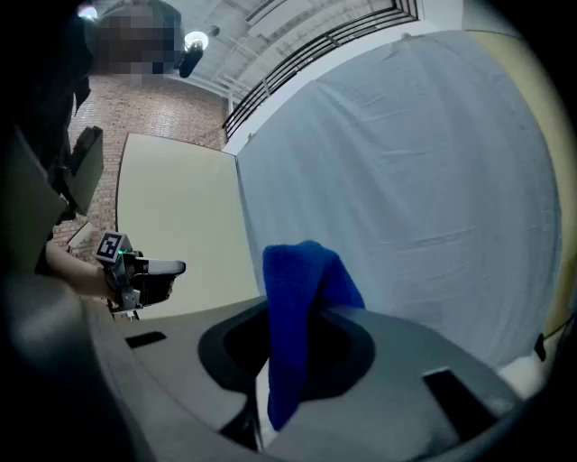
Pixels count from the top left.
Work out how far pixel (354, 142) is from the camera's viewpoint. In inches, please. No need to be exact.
It's roughly 18 inches from the lens.
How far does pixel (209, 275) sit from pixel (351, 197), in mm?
Straight line: 923 millimetres.
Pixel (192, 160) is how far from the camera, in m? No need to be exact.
Its depth is about 0.78 metres.
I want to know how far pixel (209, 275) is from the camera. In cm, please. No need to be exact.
That's 79 centimetres.
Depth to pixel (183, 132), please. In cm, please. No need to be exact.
174 centimetres.
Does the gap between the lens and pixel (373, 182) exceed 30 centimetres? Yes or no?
Yes.
